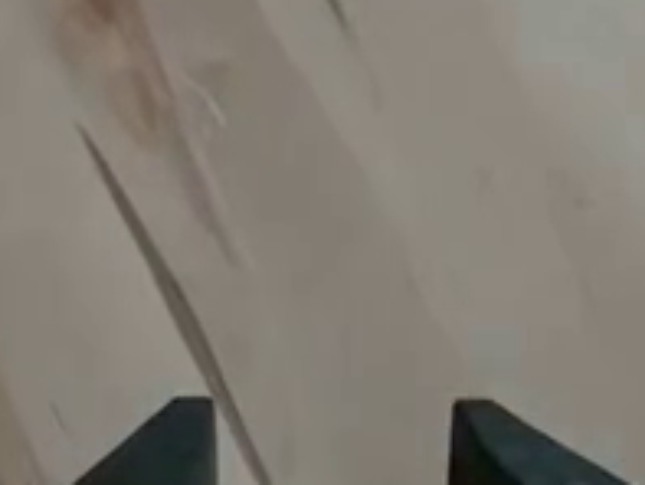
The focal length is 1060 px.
**I need to know: is the surface at (8, 63) over 130 millimetres from the camera? Write 1 for yes and 0 for no.**
1

**I need to know: is the surface at (329, 231) over 100 millimetres from the camera? Write 1 for yes and 0 for no.**
1

**I need to know: is the surface at (234, 227) over 100 millimetres from the camera? Write 1 for yes and 0 for no.**
1

**I need to know: is the surface at (31, 60) over 500 millimetres from the camera? Write 1 for yes and 0 for no.**
0

